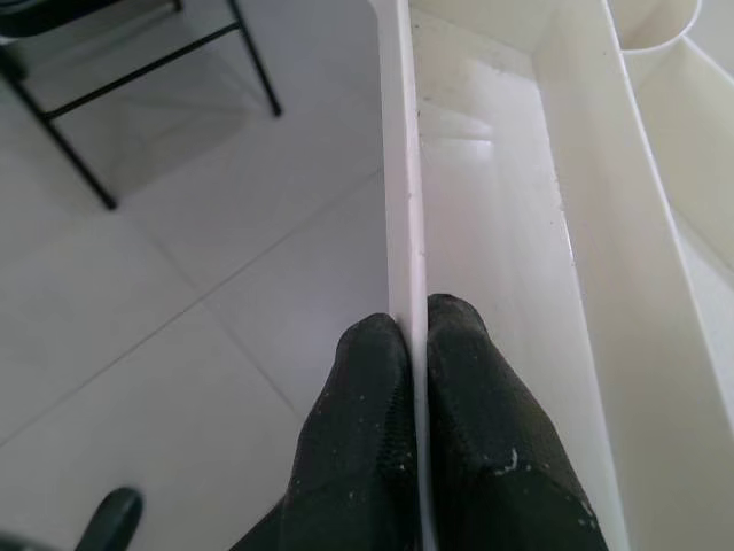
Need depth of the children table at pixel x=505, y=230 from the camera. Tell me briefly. Roughly 17.4 cm.
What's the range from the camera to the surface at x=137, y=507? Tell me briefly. Maybe 71.6 cm.
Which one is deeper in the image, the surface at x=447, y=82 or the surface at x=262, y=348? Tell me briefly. The farther one is the surface at x=262, y=348.
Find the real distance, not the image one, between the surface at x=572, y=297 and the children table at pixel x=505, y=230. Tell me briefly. About 3.4 cm.
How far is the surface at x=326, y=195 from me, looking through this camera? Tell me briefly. It's roughly 97.4 cm from the lens.
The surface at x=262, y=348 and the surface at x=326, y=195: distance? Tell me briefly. The distance is about 34.2 cm.
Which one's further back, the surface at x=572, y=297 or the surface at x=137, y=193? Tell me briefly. The surface at x=137, y=193 is deeper.
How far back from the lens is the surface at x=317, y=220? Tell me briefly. That's 94.6 cm.
